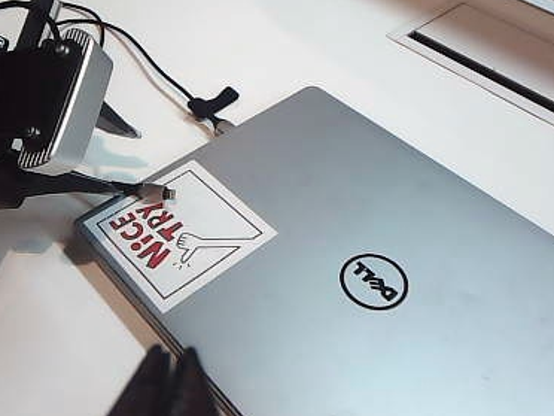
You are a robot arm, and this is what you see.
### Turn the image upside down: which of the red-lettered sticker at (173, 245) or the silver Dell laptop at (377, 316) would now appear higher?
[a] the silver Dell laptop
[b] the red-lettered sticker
[a] the silver Dell laptop

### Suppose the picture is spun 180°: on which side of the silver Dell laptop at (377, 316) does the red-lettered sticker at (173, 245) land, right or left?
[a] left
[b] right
[b] right

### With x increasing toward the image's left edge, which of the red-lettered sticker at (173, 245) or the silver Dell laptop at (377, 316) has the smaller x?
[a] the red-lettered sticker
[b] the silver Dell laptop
[b] the silver Dell laptop

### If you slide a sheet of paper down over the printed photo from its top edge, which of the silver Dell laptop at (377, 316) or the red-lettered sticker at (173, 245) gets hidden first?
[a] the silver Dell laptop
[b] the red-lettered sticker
[b] the red-lettered sticker

